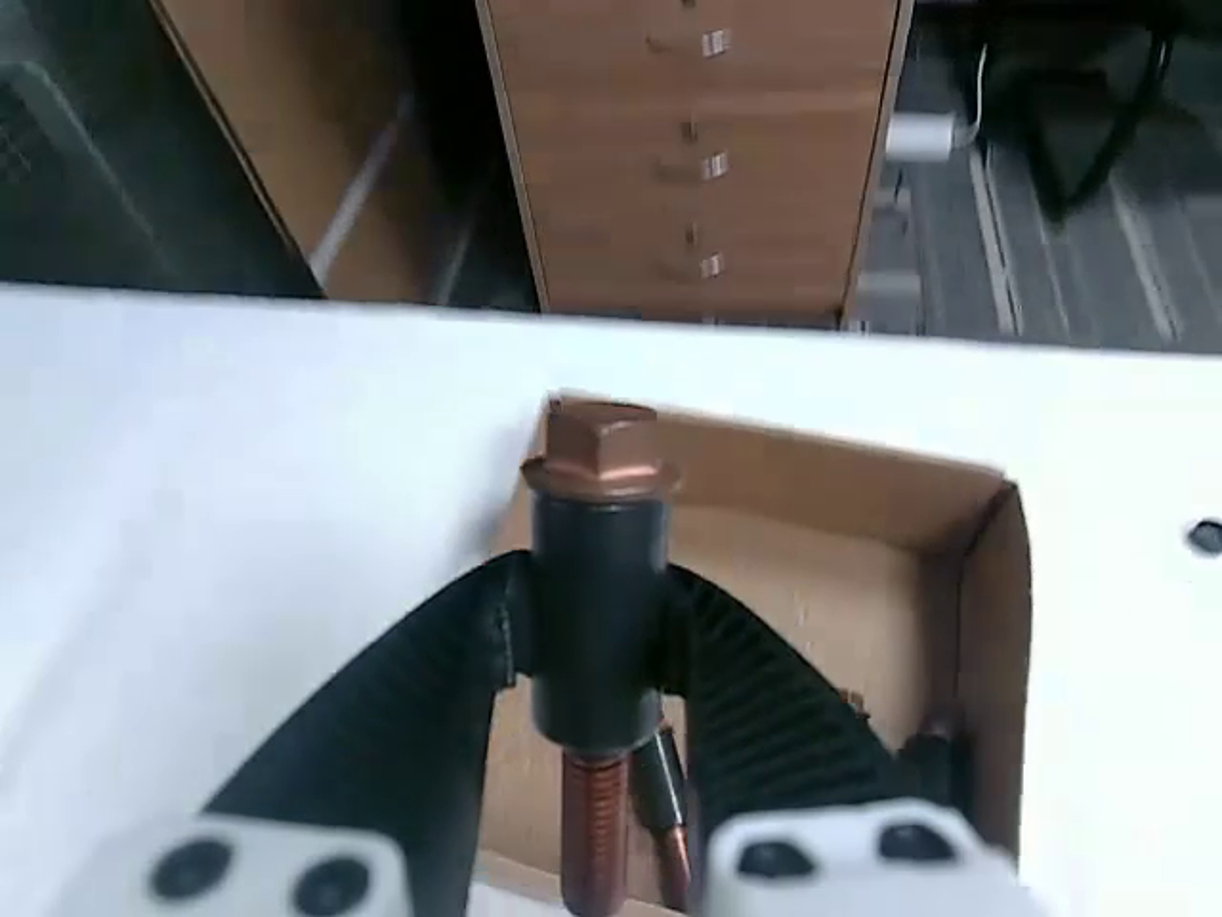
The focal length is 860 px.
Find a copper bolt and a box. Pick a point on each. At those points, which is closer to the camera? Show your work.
Copper bolt: at (596, 782), depth: about 14.3 cm
Box: at (884, 558), depth: about 39.5 cm
Compare the depths: 14.3 < 39.5
Closer to the camera: copper bolt
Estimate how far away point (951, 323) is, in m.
1.813
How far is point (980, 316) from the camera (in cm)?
182.8
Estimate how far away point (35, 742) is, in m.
0.368
